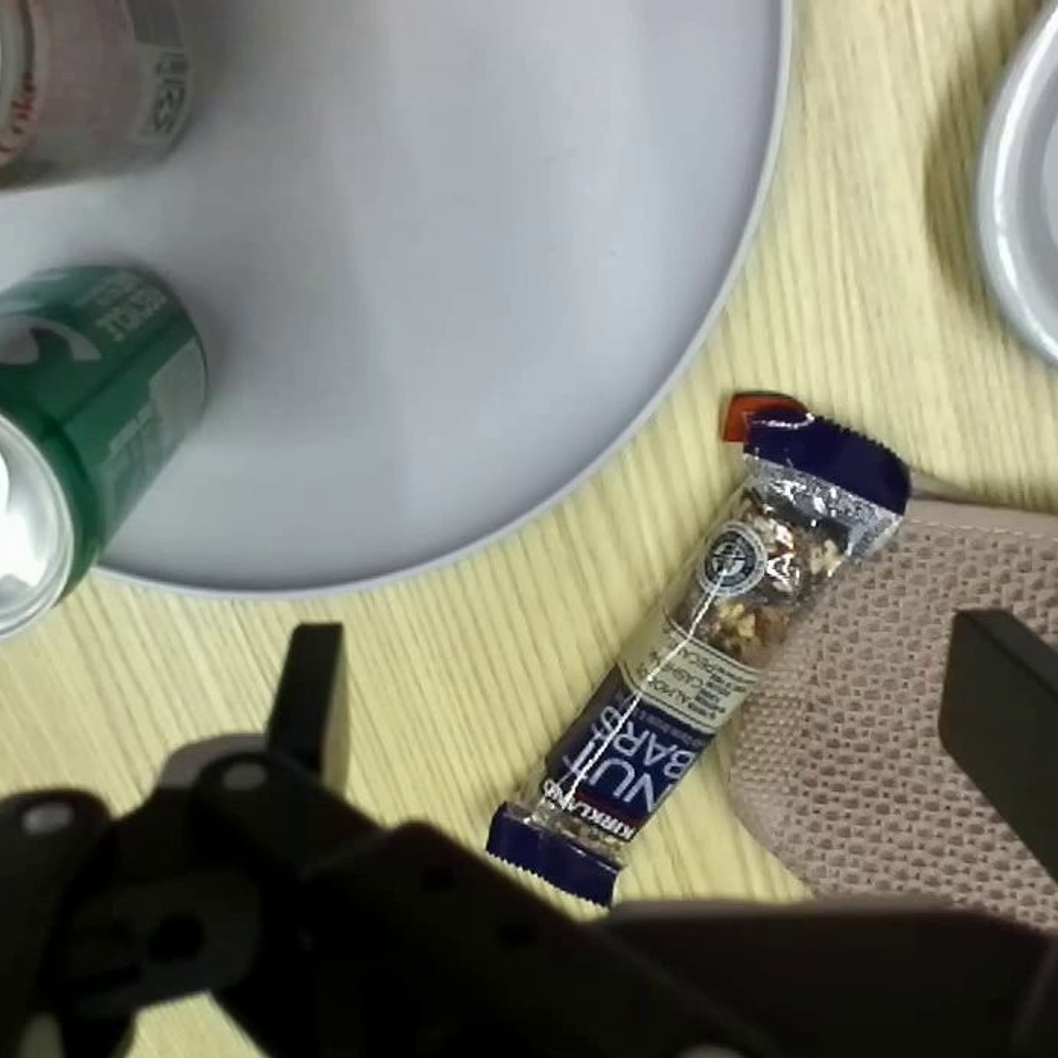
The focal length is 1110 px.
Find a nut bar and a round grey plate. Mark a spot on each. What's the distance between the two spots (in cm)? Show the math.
Nut bar: at (810, 515), depth ≈ 28.8 cm
Round grey plate: at (445, 210), depth ≈ 28.0 cm
Gap in the image plane ≈ 12.2 cm
Depth gap = 28.8 - 28.0 = 0.8 cm
Distance = sqrt(gap in the image plane^2 + depth gap^2) = sqrt(12.2^2 + 0.8^2) = 12.2 cm
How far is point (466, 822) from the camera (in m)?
0.351
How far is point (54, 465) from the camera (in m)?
0.200
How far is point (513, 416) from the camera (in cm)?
29.5
